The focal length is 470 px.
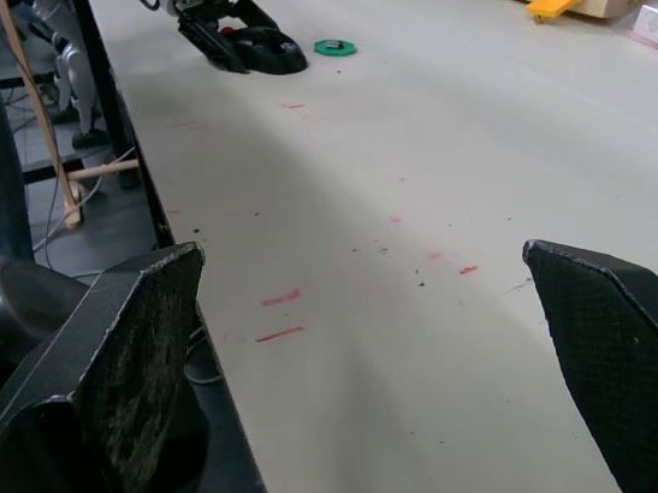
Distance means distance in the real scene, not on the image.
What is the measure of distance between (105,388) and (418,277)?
0.193m

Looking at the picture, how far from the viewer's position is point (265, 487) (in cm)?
15.8

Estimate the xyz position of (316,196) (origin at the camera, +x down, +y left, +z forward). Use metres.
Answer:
(-0.030, 0.008, 0.288)

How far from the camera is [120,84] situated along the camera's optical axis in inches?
16.55

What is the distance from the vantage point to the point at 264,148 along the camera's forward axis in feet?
1.101

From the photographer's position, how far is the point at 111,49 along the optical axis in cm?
49.5

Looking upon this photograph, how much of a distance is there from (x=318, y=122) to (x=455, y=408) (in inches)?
10.03

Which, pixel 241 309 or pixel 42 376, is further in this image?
pixel 241 309

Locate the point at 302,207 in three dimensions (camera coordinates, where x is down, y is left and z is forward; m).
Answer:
(-0.023, 0.016, 0.279)

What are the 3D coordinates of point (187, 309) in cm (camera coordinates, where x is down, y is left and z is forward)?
(1.2, 2.8, 9.3)

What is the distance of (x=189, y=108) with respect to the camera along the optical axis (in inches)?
15.17

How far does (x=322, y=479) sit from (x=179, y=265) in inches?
4.13

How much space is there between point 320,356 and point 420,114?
10.20 inches

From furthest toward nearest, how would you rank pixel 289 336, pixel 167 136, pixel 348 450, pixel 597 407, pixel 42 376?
1. pixel 167 136
2. pixel 289 336
3. pixel 348 450
4. pixel 597 407
5. pixel 42 376

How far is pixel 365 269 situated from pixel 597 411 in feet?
0.540

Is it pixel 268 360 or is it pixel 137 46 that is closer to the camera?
pixel 268 360

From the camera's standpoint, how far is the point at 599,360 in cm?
7.9

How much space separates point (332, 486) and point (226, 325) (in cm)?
8.2

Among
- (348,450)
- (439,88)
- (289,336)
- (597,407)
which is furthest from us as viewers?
(439,88)

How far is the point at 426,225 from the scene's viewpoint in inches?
10.70

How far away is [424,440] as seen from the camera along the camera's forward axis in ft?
0.563

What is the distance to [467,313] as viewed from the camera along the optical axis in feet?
0.726

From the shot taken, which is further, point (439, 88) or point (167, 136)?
point (439, 88)
